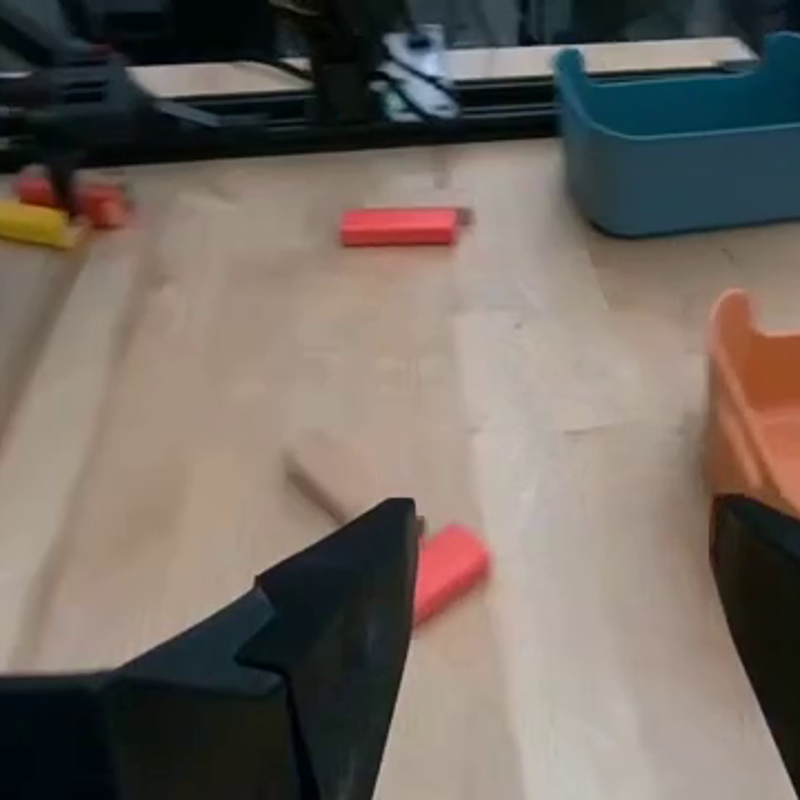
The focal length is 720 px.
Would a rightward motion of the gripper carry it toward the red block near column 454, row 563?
No.
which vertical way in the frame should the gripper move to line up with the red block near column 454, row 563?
Down.
